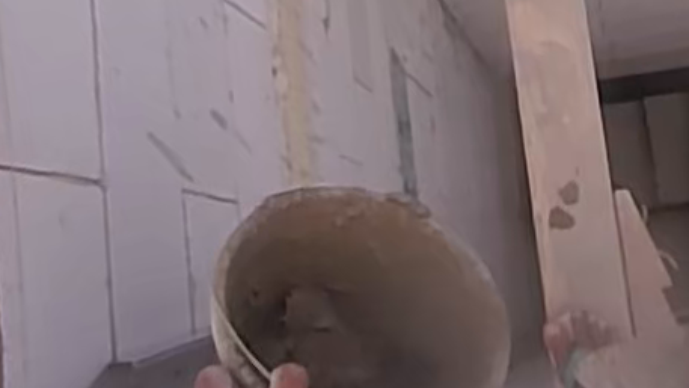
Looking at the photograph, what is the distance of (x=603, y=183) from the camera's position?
1396 millimetres

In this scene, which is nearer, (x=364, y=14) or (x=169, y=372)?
(x=169, y=372)

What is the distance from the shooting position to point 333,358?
897 mm

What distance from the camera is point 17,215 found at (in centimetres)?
83.2

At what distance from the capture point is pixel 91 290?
3.129 feet

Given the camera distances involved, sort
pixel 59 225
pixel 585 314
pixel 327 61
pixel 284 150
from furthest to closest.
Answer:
pixel 327 61, pixel 284 150, pixel 585 314, pixel 59 225

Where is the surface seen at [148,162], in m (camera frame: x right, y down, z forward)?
(-0.223, -0.036, 1.117)

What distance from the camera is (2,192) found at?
32.44 inches

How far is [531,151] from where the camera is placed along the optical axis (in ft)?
4.675

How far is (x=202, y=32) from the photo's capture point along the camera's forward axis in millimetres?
1325

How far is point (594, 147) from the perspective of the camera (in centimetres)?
140.4

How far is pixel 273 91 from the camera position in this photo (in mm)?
1574

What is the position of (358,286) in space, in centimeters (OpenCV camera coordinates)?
(1.4, 8.8, 93.4)

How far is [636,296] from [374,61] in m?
1.152

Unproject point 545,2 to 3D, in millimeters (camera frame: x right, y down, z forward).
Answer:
(307, -293, 1459)

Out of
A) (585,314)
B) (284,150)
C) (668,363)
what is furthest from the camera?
(284,150)

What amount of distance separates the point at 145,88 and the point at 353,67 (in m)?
1.064

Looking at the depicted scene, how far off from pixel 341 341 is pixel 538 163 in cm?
61.1

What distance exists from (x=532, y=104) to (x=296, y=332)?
65.4cm

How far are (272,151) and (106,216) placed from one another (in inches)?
22.01

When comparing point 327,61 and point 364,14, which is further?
point 364,14

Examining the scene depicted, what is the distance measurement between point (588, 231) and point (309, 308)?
0.612 meters
